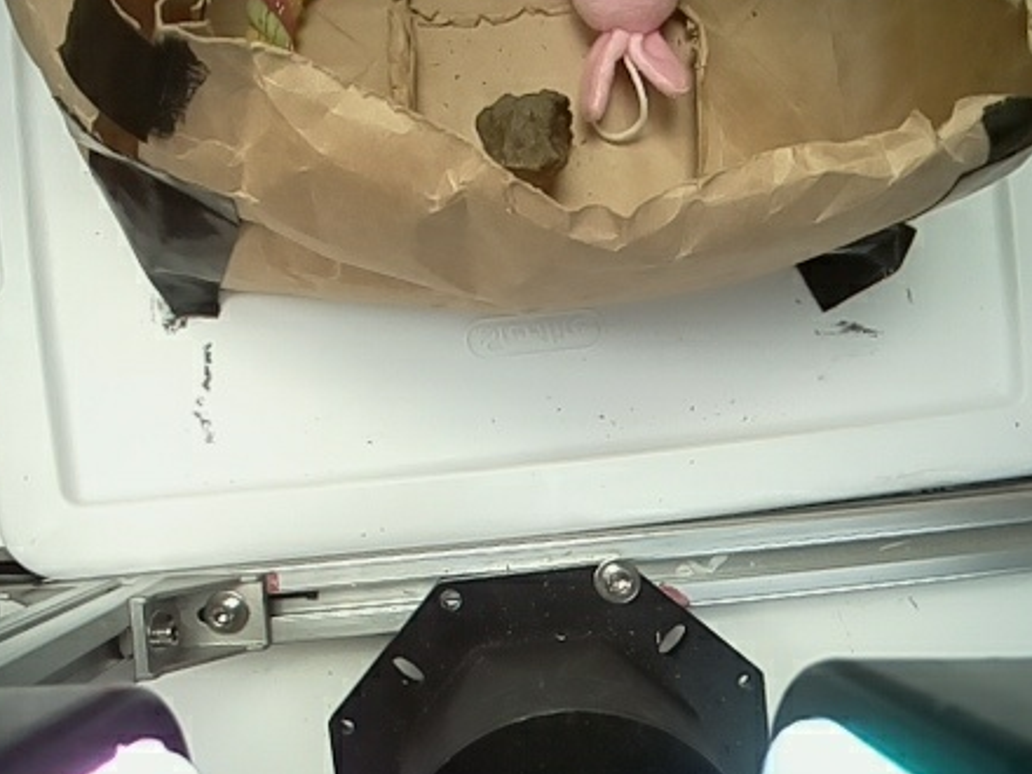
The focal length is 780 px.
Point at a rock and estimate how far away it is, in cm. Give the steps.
Location: (521, 132)
Edges: (487, 107), (569, 152)
Size in the image = √((569 − 487)² + (152 − 107)²) = 94 px
Actual size ≈ 3.3 cm
Distance from the camera = focal length × actual size / size in the image = 780 × 3.3 / 94 = 27.4 cm
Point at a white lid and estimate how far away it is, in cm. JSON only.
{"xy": [517, 409], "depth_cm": 28.2}
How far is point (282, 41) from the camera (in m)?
0.266
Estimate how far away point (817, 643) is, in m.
0.280
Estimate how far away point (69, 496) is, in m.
0.289
